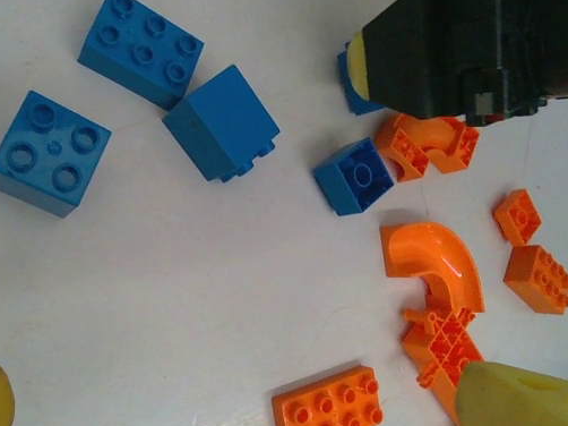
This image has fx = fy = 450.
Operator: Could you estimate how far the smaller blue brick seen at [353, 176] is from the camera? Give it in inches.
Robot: 9.5 in
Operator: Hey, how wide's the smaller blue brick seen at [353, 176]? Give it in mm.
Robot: 38 mm
